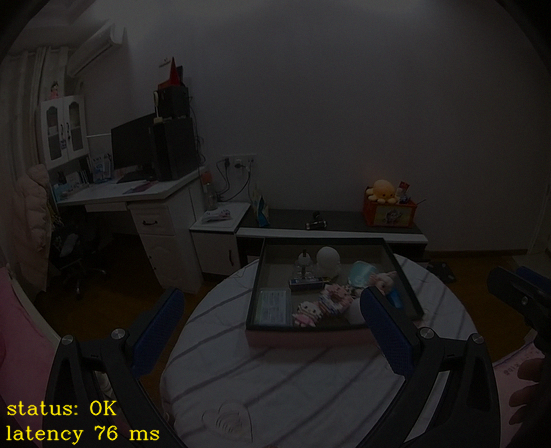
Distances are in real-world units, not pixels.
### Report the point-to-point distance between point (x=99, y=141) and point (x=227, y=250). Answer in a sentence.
A straight line from point (x=99, y=141) to point (x=227, y=250) would be 1.77 m long.

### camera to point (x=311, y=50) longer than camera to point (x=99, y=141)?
No

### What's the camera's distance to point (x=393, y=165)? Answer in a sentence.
The camera depth at point (x=393, y=165) is 1.22 m.

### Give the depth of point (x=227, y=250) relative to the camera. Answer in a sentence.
The range from the camera to point (x=227, y=250) is 1.27 m.

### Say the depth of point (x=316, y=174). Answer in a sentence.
Looking through the camera, point (x=316, y=174) is about 1.35 m away.

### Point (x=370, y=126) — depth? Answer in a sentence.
In camera coordinates, point (x=370, y=126) has a depth of 1.14 m.

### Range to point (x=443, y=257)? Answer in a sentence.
The range from the camera to point (x=443, y=257) is 1.42 m.

